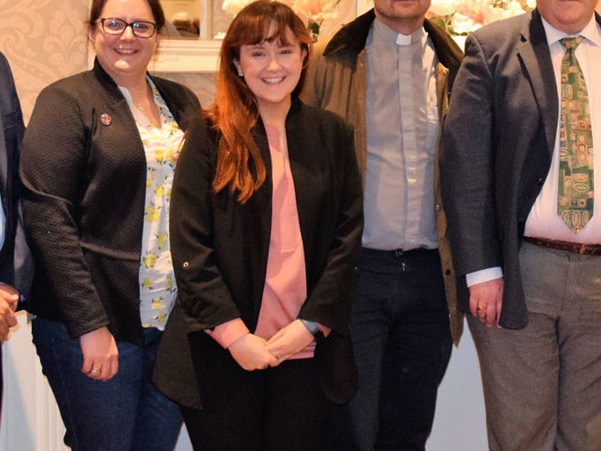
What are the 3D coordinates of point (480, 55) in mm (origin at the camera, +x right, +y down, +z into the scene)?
(439, -419, 2503)

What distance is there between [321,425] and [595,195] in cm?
84

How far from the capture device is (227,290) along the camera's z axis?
7.56ft

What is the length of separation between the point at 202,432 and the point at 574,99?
1.17m

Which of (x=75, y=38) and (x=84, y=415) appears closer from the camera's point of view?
(x=84, y=415)

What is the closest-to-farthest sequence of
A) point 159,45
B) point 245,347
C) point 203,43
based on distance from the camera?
point 245,347 → point 159,45 → point 203,43

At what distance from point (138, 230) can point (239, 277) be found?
0.26 meters

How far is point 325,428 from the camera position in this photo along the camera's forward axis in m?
2.46

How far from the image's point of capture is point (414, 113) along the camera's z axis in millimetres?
2640

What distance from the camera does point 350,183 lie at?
8.06 feet

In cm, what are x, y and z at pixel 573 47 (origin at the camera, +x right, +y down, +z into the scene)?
(67, -44, 249)

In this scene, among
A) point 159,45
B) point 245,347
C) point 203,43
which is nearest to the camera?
point 245,347

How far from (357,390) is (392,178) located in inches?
21.3

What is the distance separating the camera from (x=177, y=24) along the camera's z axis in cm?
316

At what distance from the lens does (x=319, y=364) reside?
239 cm

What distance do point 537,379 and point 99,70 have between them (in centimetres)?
128

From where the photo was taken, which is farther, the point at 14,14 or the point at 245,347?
the point at 14,14

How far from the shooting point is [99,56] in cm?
247

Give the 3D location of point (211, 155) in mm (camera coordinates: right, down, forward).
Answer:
(-196, -157, 2347)

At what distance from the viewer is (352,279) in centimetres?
241

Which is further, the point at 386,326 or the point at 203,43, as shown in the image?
the point at 203,43

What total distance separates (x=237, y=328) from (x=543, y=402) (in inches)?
31.5

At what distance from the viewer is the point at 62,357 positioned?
2413mm
